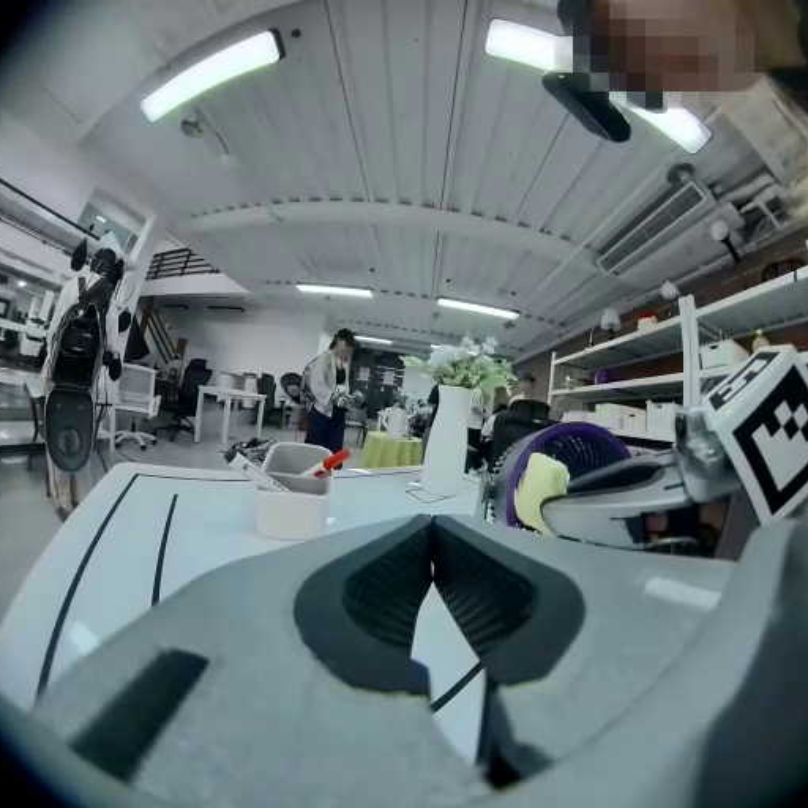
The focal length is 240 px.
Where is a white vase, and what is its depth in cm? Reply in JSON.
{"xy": [447, 444], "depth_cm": 50.7}
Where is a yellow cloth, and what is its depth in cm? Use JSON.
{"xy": [384, 453], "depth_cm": 186.4}
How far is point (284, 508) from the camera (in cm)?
24.1
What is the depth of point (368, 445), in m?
1.987
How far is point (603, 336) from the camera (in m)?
3.036
